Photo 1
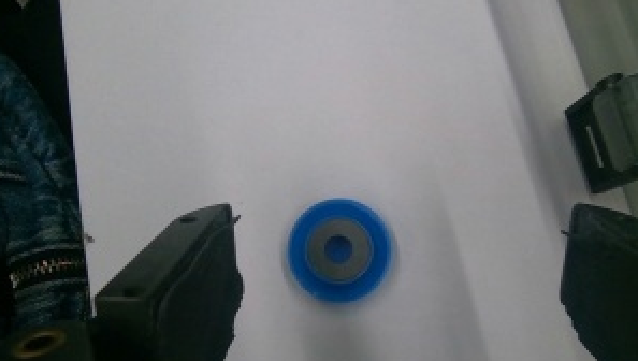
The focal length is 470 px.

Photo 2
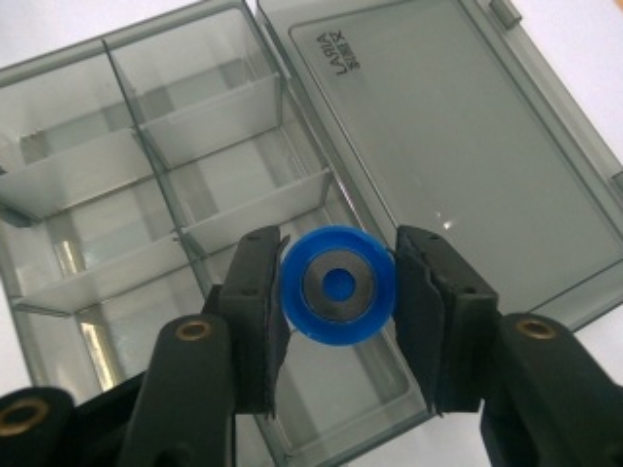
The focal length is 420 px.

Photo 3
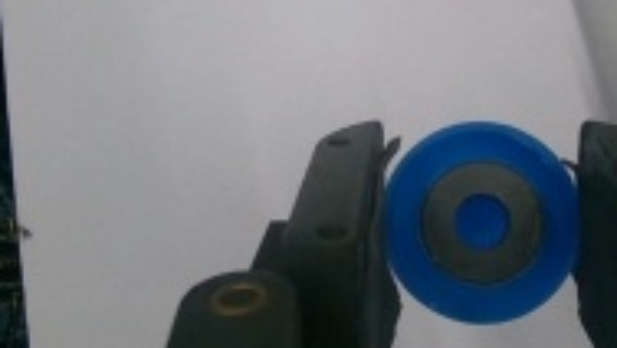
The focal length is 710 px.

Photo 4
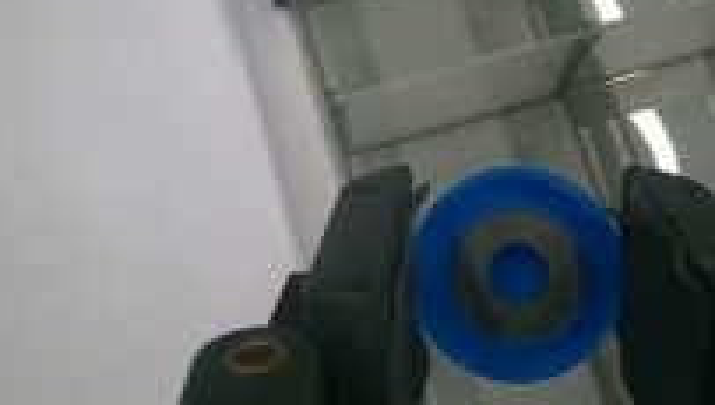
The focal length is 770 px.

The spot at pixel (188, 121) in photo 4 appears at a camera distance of 22.1 cm.
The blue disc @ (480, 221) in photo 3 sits 8.9 cm from the camera.
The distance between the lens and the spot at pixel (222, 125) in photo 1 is 14.9 cm.
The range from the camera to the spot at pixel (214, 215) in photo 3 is 17.1 cm.
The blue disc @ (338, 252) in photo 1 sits 13.2 cm from the camera.
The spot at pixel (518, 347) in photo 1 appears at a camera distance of 12.5 cm.
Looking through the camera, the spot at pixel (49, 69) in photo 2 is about 17.7 cm away.
